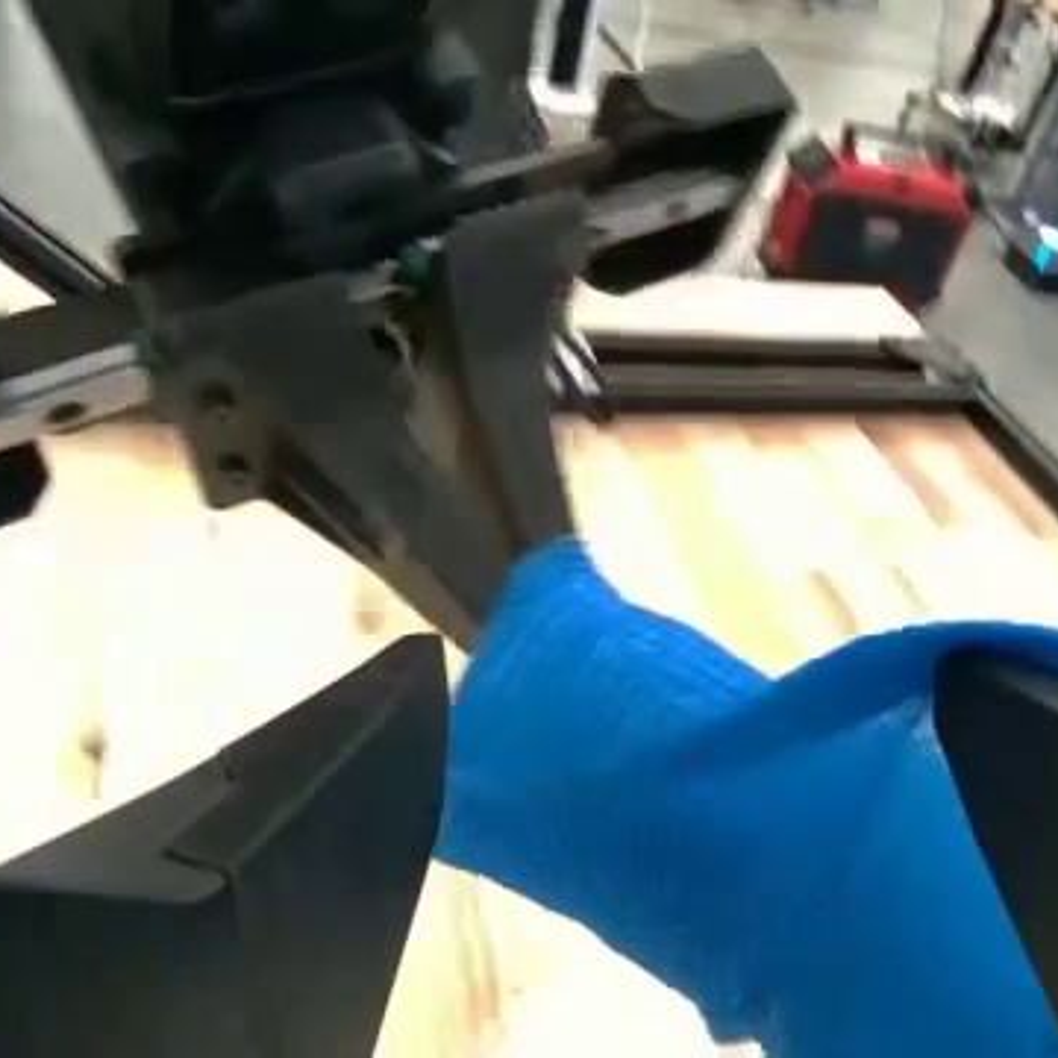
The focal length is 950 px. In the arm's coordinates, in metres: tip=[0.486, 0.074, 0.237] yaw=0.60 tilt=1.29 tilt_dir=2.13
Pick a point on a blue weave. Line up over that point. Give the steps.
Blue weave: pixel (709, 803)
Where the gripper would land: (696, 722)
Offset right in the image ~ 0.003 m
Offset up in the image ~ -0.006 m
Image right, in the arm's axes = (cos(yaw), sin(yaw)) = (cos(0.60), sin(0.60)) = (0.825, 0.565)
Image up, in the arm's axes = (-sin(yaw), cos(yaw)) = (-0.565, 0.825)
Move = offset right * image right + offset up * image up = 0.003 * (0.825, 0.565) + (-0.006) * (-0.565, 0.825) = (0.006, -0.003) m
Goal = tip + move = (0.486, 0.074) + (0.006, -0.003) = (0.492, 0.071) m
Distance to move = sqrt(0.006**2 + (-0.003)**2) = 0.007 m
Lined up before the move (within 0.02 m)? 0.007 < 0.02, so yes
